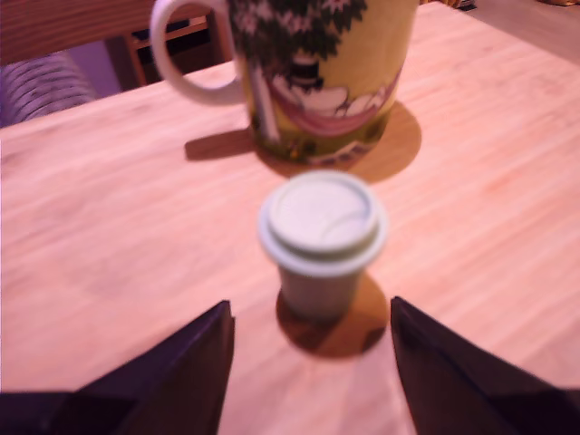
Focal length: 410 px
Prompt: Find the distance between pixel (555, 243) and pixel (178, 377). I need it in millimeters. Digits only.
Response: 142

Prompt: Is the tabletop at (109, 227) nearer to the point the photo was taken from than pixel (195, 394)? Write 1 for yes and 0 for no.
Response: 0

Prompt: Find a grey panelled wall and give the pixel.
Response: Not in frame

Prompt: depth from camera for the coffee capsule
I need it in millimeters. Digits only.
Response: 104

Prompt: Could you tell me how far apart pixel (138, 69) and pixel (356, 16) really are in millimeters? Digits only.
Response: 1035

